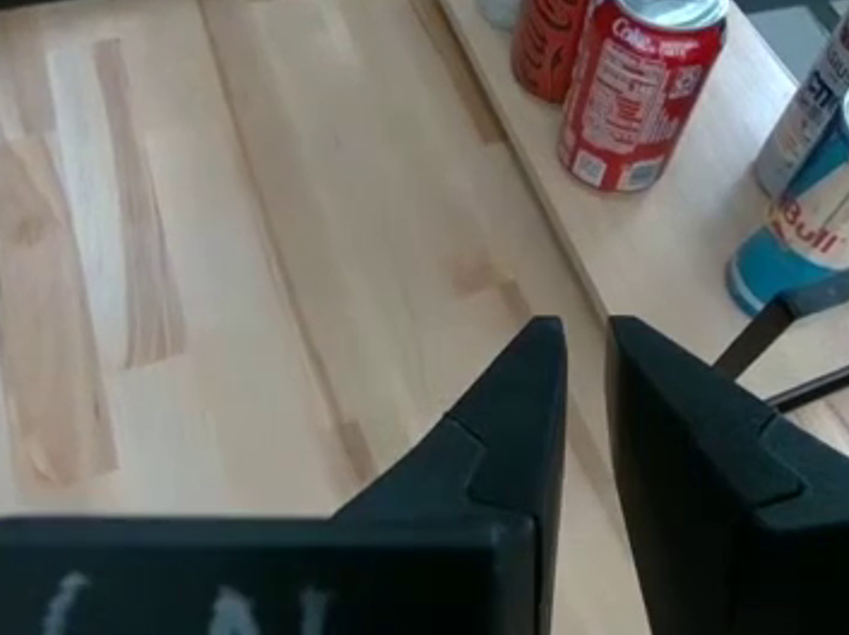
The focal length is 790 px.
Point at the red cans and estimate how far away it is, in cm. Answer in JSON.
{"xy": [638, 68], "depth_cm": 35.9}
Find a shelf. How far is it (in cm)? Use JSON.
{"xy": [674, 253], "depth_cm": 42.7}
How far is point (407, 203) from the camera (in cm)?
47.3
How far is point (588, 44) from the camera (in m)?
0.374
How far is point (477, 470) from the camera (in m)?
0.065
